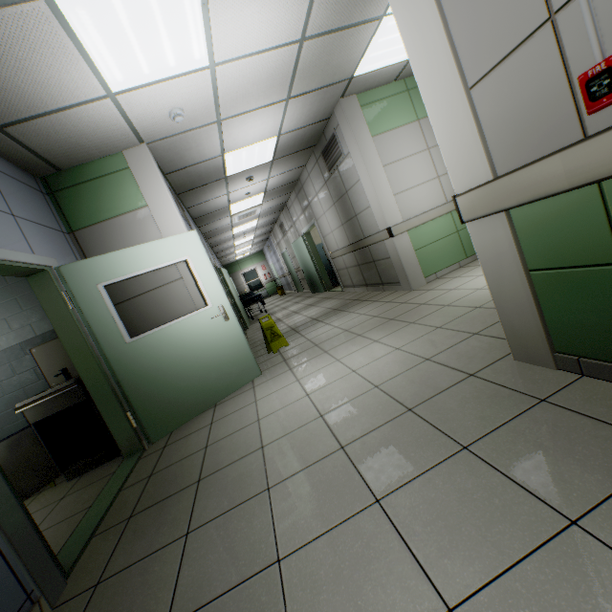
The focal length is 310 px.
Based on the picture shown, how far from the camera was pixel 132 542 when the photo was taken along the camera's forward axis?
1856 mm

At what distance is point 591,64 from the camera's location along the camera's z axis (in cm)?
111

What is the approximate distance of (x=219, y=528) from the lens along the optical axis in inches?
65.6

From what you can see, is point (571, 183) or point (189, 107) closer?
point (571, 183)

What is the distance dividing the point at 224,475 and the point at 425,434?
139cm

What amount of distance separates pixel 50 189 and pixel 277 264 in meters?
14.5

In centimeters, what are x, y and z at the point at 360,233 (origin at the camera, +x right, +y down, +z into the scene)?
(111, -146, 618)

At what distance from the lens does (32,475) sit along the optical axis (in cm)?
308

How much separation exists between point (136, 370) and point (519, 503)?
3.33 m

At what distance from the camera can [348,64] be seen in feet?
13.1

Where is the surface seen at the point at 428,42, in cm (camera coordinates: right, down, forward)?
(66, -141, 163)

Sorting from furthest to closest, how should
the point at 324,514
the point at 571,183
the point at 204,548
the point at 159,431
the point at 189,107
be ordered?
the point at 189,107
the point at 159,431
the point at 204,548
the point at 324,514
the point at 571,183

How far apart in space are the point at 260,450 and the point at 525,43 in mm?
2681

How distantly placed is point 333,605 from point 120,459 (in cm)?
311

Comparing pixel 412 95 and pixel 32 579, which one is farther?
pixel 412 95

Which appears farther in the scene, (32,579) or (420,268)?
(420,268)

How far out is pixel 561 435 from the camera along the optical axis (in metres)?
1.34

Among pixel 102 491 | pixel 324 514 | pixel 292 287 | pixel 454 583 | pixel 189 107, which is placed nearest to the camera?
pixel 454 583

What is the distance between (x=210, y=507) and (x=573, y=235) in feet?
7.97

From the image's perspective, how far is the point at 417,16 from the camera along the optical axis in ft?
5.35

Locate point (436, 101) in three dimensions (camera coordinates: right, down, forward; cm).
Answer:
(74, -116, 175)

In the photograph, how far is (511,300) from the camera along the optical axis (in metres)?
1.85

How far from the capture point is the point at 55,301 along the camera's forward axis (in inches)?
118
